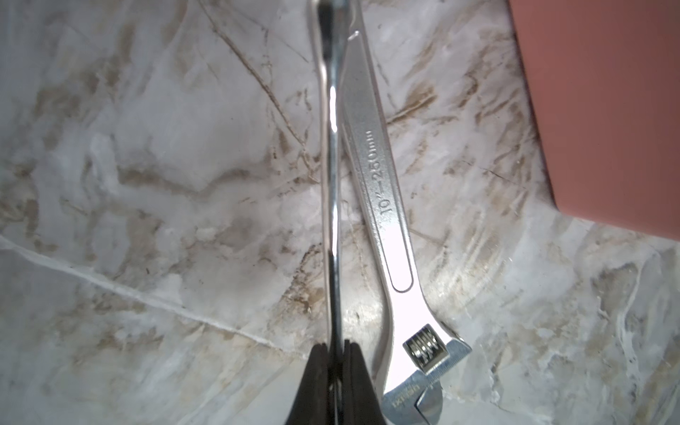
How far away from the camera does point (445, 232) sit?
0.486 ft

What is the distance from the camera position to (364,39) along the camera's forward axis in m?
0.12

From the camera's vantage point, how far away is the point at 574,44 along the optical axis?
0.10 metres

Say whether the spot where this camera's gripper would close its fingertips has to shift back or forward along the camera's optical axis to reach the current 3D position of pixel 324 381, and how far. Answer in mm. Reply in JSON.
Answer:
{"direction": "back", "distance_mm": 23}

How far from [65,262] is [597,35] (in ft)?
0.89

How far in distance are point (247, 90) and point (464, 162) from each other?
12.9 cm

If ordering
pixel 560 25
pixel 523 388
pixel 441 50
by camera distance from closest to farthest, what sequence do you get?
pixel 560 25, pixel 441 50, pixel 523 388

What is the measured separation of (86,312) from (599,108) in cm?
27.4

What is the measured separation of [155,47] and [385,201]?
5.50 inches

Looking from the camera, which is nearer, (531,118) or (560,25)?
(560,25)

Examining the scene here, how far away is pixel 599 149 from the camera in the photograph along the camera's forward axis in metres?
0.11

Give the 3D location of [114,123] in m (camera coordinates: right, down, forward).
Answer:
(-0.115, -0.047, 0.123)

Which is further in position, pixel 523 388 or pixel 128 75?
pixel 523 388

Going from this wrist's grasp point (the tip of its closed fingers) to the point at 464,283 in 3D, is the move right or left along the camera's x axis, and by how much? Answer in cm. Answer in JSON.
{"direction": "right", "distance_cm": 8.2}

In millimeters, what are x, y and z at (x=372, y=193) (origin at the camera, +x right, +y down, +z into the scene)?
(20, -13, 132)

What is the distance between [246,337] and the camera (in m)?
0.14

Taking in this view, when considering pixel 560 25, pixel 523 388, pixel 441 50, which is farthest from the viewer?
pixel 523 388

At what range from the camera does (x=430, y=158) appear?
0.465ft

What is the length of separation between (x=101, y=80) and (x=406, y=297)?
194mm

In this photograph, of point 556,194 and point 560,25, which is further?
point 556,194

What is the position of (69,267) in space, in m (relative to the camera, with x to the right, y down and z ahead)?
(-0.146, 0.024, 0.130)

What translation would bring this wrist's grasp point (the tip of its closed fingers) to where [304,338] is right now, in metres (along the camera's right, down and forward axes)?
(-0.020, 0.018, 0.052)

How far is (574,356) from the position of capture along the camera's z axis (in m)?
0.17

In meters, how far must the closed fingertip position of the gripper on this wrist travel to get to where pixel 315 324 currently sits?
0.06

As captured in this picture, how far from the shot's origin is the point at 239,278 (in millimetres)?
140

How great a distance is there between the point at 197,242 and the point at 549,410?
26.3cm

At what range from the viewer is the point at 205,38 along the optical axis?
0.12 metres
